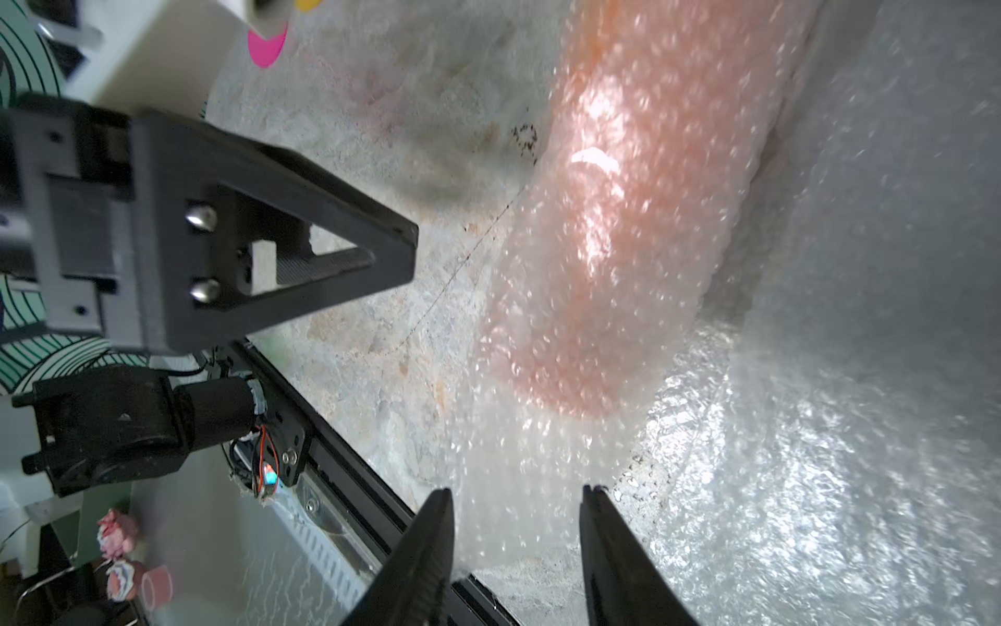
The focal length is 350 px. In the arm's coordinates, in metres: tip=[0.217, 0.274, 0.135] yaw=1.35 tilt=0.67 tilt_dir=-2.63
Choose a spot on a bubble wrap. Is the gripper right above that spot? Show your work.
Bubble wrap: pixel (672, 76)
Where the gripper would land: (610, 408)
Offset right in the image: about 0.039 m
Offset up in the image: about 0.122 m
Image right, in the arm's axes = (cos(yaw), sin(yaw)) = (cos(1.35), sin(1.35)) = (0.219, 0.976)
Image up, in the arm's axes = (-sin(yaw), cos(yaw)) = (-0.976, 0.219)
Move = offset right * image right + offset up * image up = 0.039 * (0.219, 0.976) + 0.122 * (-0.976, 0.219) = (-0.111, 0.065) m
Target = tip + move = (0.217, 0.274) + (-0.111, 0.065) = (0.106, 0.339) m
Distance to move = sqrt((-0.111)^2 + 0.065^2) = 0.129 m
Lined up (within 0.02 m)? 0.129 >= 0.02, so no
